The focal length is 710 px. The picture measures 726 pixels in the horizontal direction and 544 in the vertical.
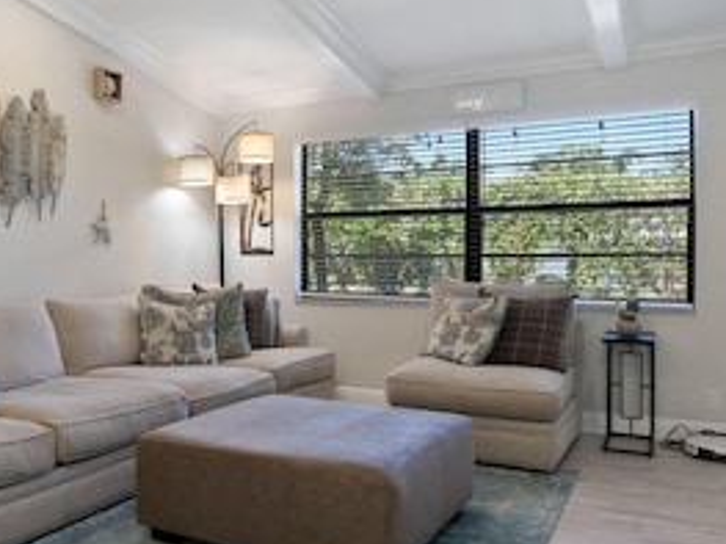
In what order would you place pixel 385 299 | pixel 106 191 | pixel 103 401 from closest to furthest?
pixel 103 401, pixel 106 191, pixel 385 299

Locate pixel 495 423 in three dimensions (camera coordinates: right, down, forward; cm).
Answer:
(64, 78, 380)

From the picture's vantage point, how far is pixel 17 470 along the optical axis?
7.92ft

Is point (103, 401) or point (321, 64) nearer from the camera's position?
point (103, 401)

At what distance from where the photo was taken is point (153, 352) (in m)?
4.02

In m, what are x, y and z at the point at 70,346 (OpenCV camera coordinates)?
(-1.65, 0.41, 3.73)

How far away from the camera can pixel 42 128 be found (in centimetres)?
386

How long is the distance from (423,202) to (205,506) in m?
3.25

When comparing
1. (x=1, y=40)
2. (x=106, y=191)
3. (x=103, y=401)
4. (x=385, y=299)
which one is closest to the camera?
(x=103, y=401)

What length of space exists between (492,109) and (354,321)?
1.77m

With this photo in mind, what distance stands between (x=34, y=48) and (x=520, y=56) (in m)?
3.02

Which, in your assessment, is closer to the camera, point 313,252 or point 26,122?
point 26,122

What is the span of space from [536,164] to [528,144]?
144 millimetres

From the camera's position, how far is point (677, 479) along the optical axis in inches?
147

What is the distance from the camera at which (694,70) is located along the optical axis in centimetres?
451

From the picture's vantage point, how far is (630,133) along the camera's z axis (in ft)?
15.5

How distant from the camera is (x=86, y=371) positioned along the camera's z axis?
3722mm

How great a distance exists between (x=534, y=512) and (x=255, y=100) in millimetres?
3749

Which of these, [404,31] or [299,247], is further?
[299,247]

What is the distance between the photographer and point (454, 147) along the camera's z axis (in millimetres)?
5166

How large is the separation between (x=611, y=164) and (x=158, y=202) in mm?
3003

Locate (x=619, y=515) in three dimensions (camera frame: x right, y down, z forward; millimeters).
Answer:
(1034, 1021, 3178)

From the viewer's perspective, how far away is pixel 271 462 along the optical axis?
7.71 ft
